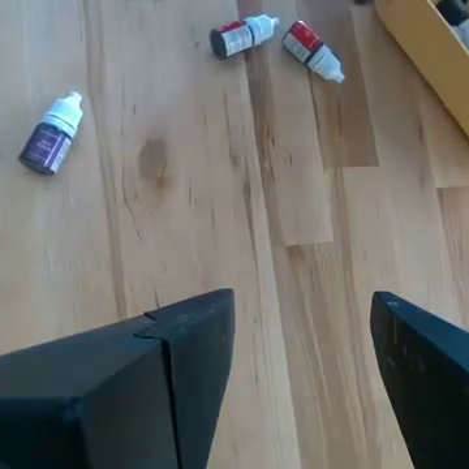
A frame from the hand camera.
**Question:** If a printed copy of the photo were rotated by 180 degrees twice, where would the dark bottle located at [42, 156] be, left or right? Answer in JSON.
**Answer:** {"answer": "left"}

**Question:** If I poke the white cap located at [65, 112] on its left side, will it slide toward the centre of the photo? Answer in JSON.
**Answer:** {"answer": "yes"}

